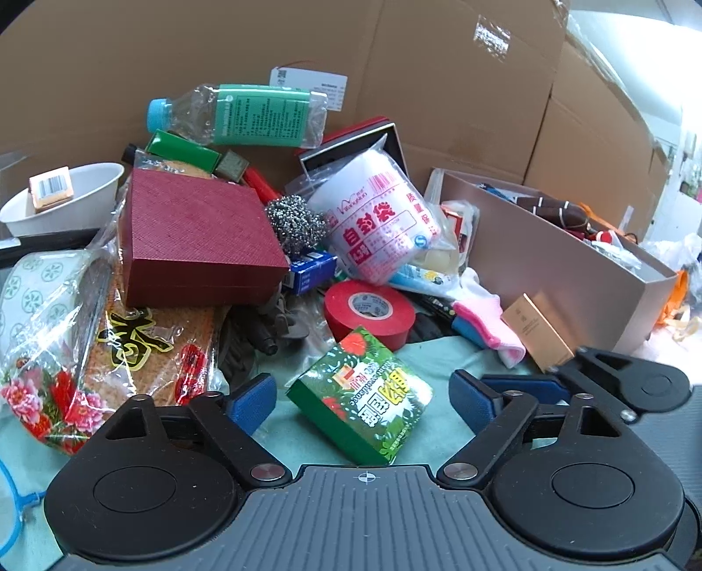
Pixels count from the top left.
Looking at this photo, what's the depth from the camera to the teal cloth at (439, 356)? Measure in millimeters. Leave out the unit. 256
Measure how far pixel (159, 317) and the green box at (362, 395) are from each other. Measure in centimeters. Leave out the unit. 10.4
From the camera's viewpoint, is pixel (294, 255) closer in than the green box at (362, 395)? no
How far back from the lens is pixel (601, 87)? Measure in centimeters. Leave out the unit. 44.5
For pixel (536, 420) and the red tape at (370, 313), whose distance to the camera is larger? red tape at (370, 313)
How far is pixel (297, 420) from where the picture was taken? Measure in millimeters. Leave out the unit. 170
